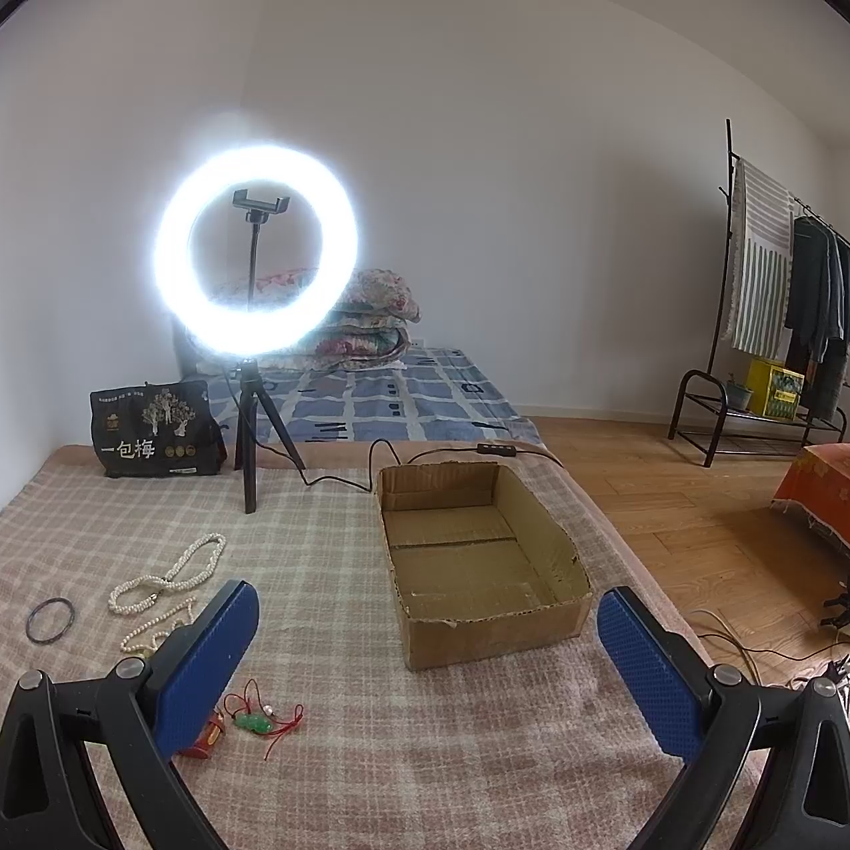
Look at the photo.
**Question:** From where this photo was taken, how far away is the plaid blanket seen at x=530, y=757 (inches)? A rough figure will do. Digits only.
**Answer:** 9

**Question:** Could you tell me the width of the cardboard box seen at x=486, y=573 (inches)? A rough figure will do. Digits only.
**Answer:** 7

